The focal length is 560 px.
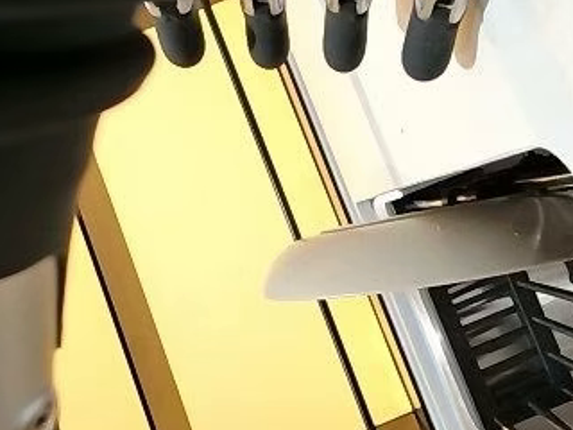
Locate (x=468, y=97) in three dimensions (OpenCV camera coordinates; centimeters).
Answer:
(4.3, -2.8, 13.4)

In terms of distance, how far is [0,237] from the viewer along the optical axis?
60 mm

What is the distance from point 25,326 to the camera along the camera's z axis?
0.07 m

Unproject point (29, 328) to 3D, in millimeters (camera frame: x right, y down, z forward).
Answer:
(-32, 14, 69)

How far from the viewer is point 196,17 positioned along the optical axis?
15.5cm

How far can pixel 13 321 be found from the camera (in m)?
0.07

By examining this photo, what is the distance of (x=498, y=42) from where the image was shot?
10.7cm

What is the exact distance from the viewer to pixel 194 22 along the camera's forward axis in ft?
0.51

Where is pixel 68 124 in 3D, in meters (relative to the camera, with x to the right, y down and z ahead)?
(-0.023, -0.009, 0.058)

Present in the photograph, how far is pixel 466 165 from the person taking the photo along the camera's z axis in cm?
14.9

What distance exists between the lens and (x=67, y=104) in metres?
0.06

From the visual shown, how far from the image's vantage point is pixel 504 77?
111 mm
